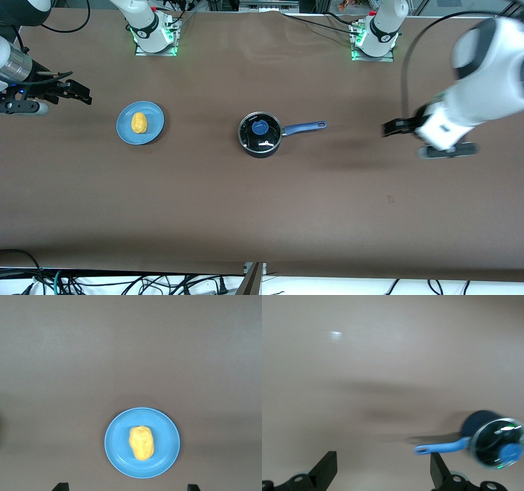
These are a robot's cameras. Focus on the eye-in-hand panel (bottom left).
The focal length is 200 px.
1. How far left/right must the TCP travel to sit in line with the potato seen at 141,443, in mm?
right by 11 millimeters
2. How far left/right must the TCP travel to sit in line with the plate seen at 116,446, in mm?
left by 57 millimeters
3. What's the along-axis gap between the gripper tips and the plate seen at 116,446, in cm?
37.7 centimeters
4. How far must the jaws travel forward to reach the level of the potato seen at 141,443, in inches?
12.8 inches
